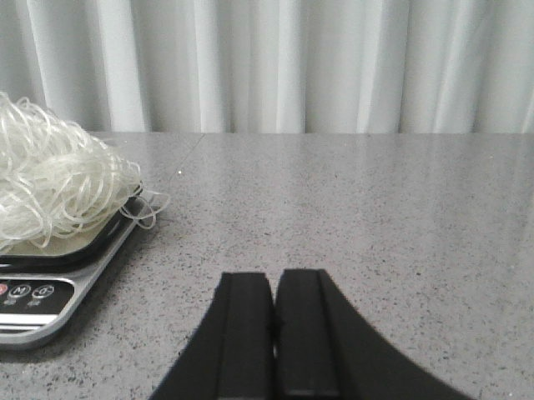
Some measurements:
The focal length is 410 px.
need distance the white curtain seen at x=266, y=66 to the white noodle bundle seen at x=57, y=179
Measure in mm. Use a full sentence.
A string stretched from the white curtain seen at x=266, y=66 to the white noodle bundle seen at x=57, y=179 would measure 476 millimeters.

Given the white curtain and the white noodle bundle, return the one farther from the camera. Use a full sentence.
Of the white curtain and the white noodle bundle, the more remote from the camera is the white curtain.

